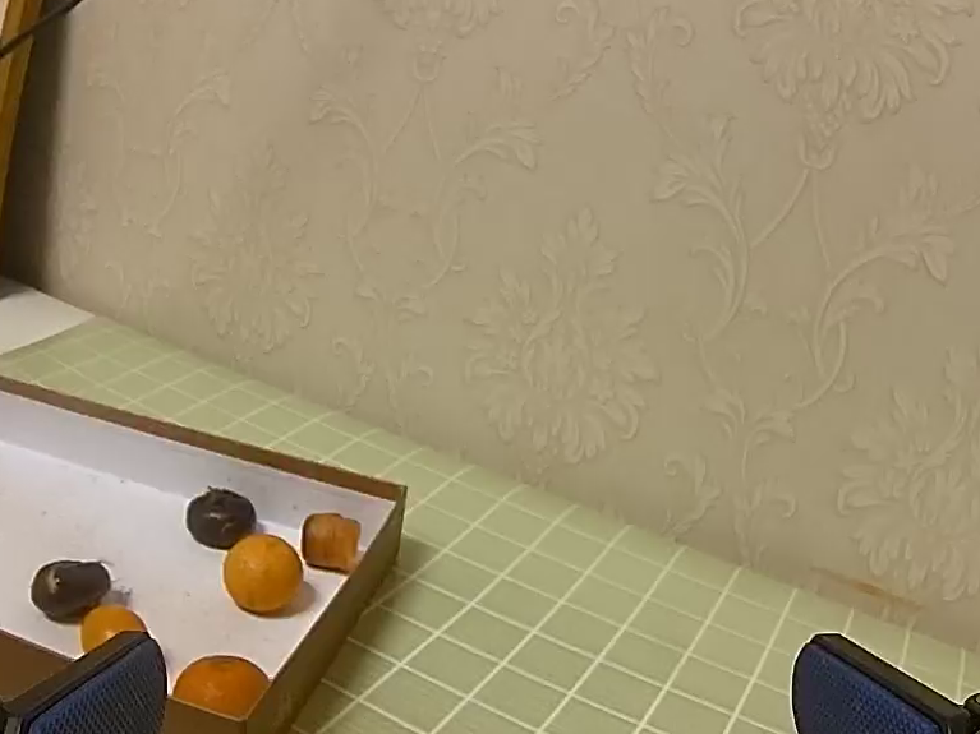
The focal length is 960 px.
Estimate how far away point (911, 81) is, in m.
0.484
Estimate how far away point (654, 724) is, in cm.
43.9
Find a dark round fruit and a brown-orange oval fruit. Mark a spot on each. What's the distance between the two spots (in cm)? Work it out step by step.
Dark round fruit: at (68, 591), depth ≈ 41.7 cm
Brown-orange oval fruit: at (260, 575), depth ≈ 45.7 cm
Gap in the image plane ≈ 8.7 cm
Depth gap = 45.7 - 41.7 = 4.0 cm
Total distance = √(gap in the image plane² + depth gap²) = √(8.7² + 4.0²) = 9.6 cm
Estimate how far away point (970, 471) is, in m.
0.526
